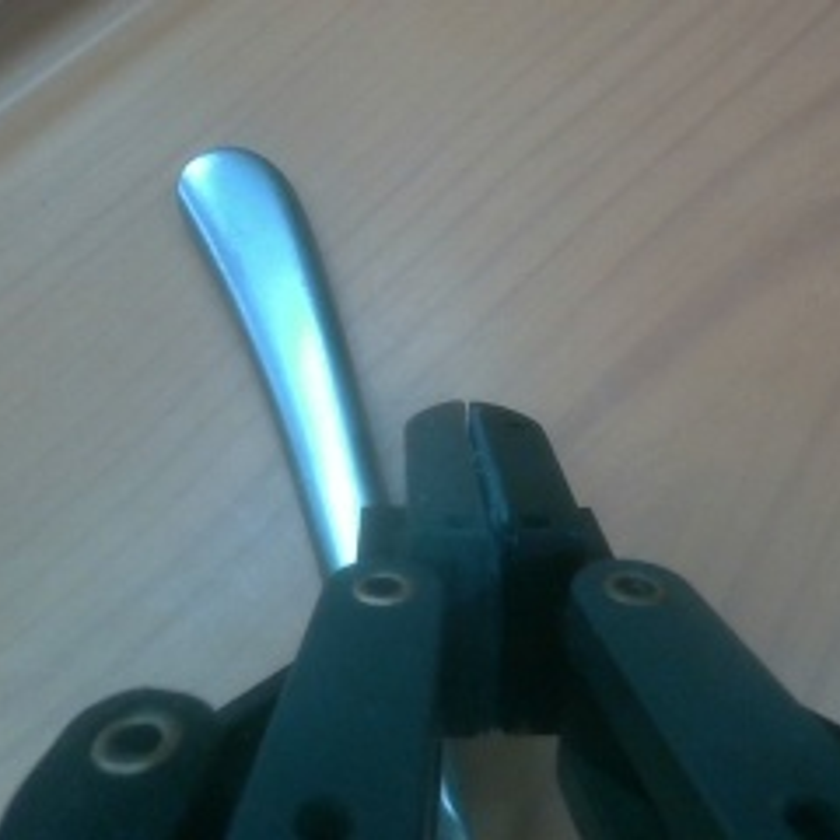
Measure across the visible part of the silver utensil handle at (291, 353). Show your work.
Actual size ≈ 1.4 cm
Endpoints: (259, 366), (341, 334)
Apparent size = √((341 - 259)² + (366 - 334)²) = 88 px
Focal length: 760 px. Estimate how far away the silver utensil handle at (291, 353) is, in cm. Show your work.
Depth = focal length × actual size / apparent size = 760 × 1.4 / 88 = 12.1 cm
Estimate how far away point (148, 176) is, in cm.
13.2
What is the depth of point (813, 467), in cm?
12.0
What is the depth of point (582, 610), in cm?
6.4
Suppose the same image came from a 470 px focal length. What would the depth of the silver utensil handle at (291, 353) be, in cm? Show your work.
Depth = focal length × actual size / apparent size = 470 × 1.4 / 88 = 7.5 cm
